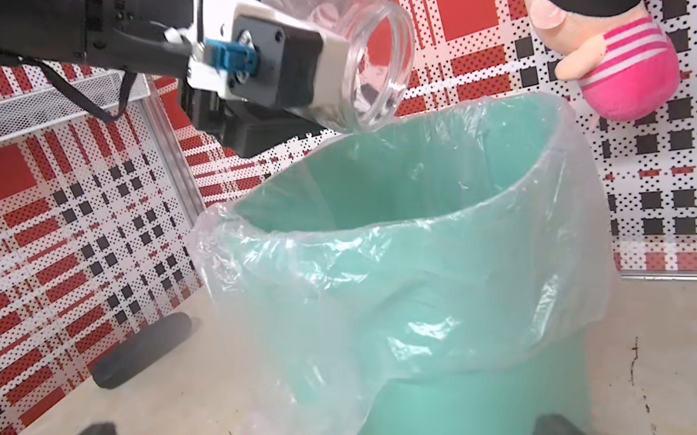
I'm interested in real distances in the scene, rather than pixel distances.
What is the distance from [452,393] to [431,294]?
0.196 feet

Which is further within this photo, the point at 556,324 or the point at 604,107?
the point at 604,107

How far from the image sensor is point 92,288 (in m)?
0.763

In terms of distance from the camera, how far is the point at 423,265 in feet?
0.633

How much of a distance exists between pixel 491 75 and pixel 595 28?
0.168 metres

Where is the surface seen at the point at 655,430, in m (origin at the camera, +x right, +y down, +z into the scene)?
(0.243, 0.159, 0.360)

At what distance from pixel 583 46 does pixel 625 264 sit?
306 millimetres

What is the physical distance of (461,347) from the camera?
210mm

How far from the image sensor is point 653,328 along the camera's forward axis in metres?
0.454

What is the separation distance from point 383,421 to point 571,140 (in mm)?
174

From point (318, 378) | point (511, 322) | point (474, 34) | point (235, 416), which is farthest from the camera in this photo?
point (474, 34)

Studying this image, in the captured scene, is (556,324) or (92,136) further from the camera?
(92,136)

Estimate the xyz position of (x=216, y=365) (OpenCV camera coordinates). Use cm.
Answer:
(-19.6, 20.3, 61.8)

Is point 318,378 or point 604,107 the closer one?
point 318,378

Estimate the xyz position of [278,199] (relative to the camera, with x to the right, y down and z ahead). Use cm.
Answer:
(-5.6, -1.3, 33.0)

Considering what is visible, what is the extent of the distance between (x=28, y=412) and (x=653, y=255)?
3.105 feet

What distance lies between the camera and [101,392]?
0.645 meters

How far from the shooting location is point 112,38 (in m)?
0.208

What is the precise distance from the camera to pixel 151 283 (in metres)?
0.862

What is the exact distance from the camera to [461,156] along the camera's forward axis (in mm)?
383

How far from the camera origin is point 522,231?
0.190m

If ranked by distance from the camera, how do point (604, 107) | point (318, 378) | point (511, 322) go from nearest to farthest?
point (511, 322) < point (318, 378) < point (604, 107)

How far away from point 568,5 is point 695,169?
254 mm
